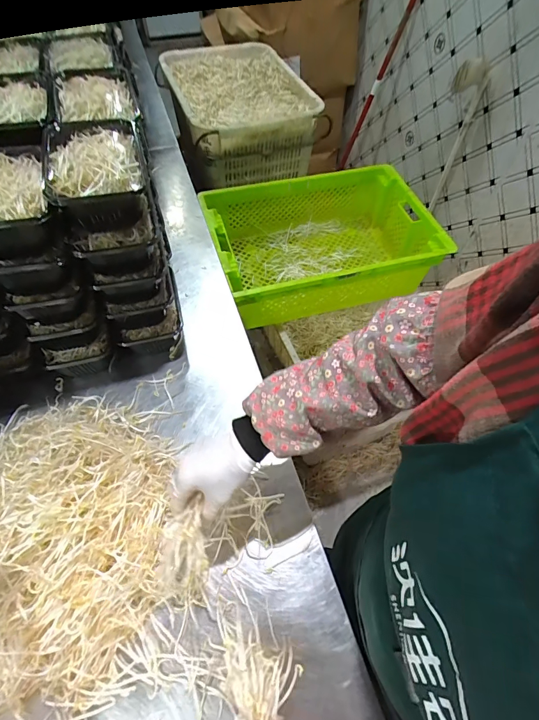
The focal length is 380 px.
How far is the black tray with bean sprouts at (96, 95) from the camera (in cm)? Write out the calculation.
Edge pixels: (57, 99), (132, 97)
Real size ≈ 11.7 cm
Size in pixels = √((132 - 57)² + (99 - 97)²) = 75 px
Distance from the camera = focal length · real size / size in pixels = 380 · 11.7 / 75 = 59.3 cm
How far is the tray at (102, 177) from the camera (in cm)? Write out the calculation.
Edge pixels: (94, 122), (94, 233)
Real size ≈ 15.2 cm
Size in pixels = 233 - 122 = 111 px
Distance from the camera = focal length · real size / size in pixels = 380 · 15.2 / 111 = 52.0 cm
